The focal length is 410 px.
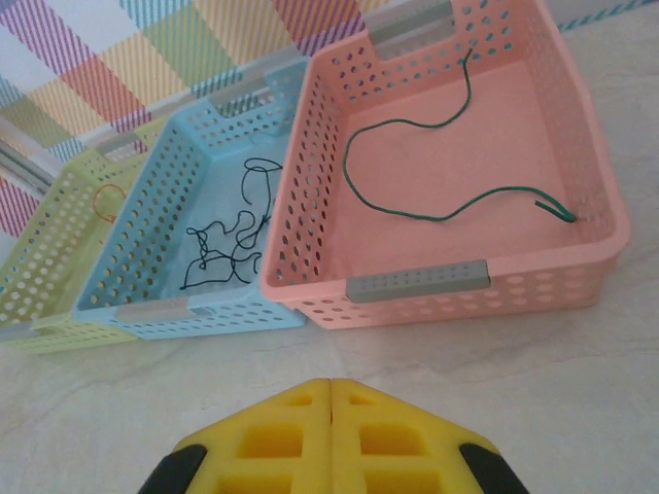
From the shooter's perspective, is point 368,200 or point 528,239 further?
point 368,200

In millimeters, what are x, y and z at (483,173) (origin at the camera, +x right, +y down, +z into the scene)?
(134, -63, 340)

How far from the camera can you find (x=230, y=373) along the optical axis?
0.352 m

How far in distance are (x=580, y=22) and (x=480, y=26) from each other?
0.125m

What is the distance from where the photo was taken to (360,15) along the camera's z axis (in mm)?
445

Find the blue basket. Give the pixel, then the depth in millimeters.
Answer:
[186,310], 298 millimeters

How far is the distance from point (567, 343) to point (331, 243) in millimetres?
199

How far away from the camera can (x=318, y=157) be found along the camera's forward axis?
38.3cm

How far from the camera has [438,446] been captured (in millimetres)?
63

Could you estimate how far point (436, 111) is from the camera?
1.340ft

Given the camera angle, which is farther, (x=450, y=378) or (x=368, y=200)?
(x=368, y=200)

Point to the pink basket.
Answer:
(417, 281)

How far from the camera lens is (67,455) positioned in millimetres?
387

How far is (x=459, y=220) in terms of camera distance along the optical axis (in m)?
0.326

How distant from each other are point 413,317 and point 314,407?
0.722ft

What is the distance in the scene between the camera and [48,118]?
65.3 centimetres

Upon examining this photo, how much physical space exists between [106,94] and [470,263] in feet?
1.960

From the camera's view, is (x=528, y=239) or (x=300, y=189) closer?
(x=528, y=239)

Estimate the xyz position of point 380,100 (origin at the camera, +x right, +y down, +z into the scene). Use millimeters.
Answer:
(62, -164, 448)
